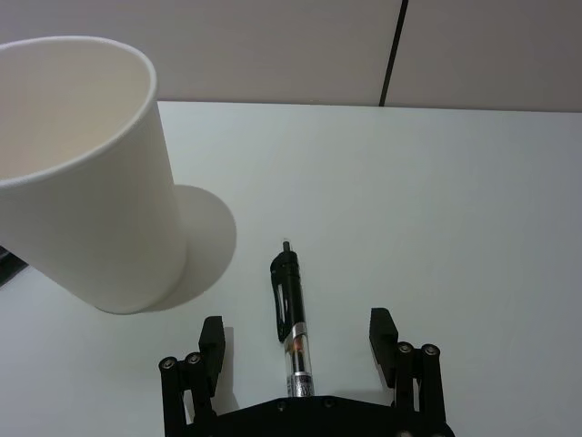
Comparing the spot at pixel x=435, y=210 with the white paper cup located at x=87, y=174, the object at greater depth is the spot at pixel x=435, y=210.
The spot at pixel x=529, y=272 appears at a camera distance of 21 cm.
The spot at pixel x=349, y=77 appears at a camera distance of 28 cm.
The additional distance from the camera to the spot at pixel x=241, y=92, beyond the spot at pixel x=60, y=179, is 19 cm.
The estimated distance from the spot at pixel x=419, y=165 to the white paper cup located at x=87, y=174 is 22 cm.
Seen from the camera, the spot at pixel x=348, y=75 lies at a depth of 28 cm.
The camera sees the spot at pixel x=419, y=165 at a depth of 26 cm.
